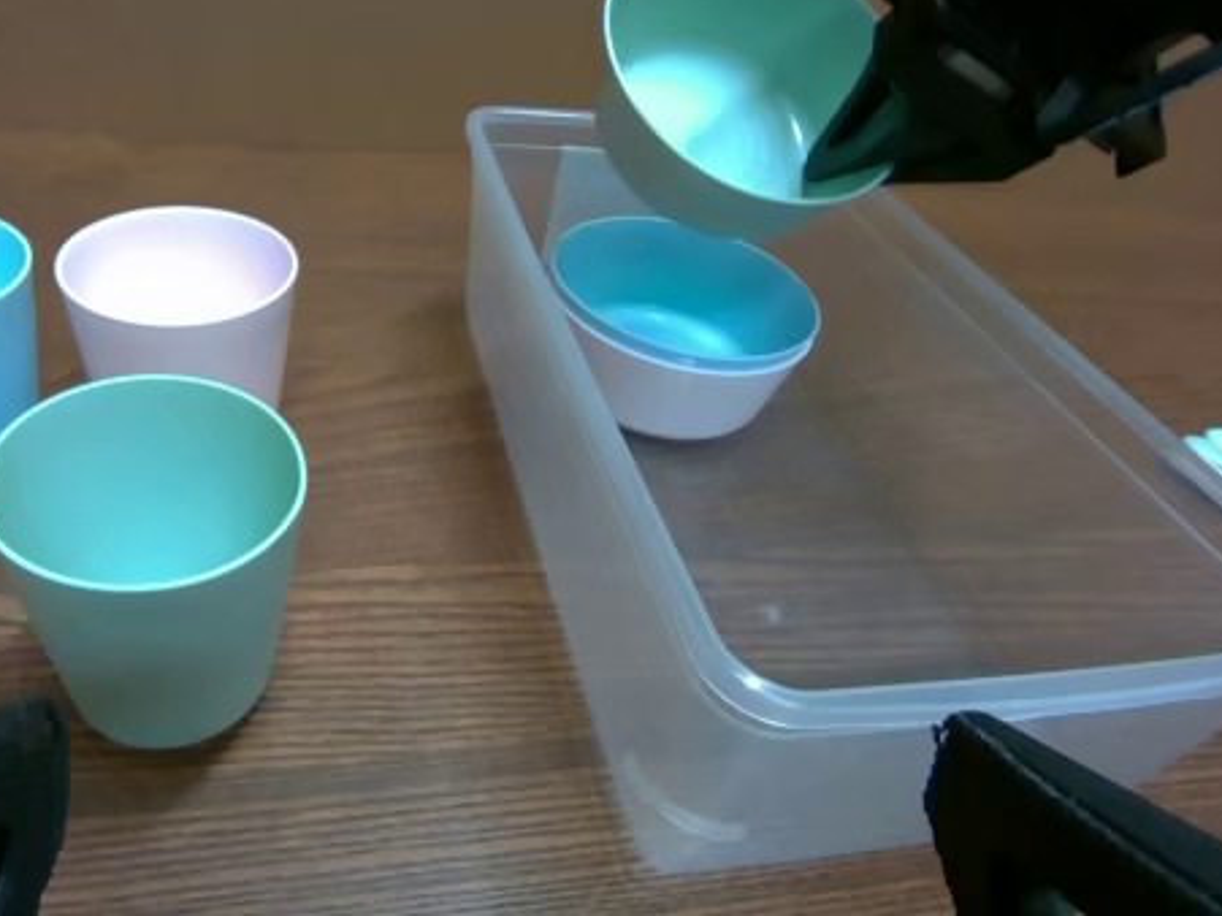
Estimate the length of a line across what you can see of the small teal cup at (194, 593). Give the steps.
Actual span ~ 10.0 cm
Opposite edges: (90, 385), (251, 707)
Span in the image = sqrt((251 - 90)**2 + (707 - 385)**2) = 360 px
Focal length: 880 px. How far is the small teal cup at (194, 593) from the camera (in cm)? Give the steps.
Depth = focal length * actual span / span in the image = 880 * 10.0 / 360 = 24.4 cm
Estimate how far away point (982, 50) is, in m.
0.254
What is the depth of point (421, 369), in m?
0.409
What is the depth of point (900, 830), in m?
0.245
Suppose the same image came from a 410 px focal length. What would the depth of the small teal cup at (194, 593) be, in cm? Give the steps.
Depth = focal length * actual span / span in the image = 410 * 10.0 / 360 = 11.4 cm
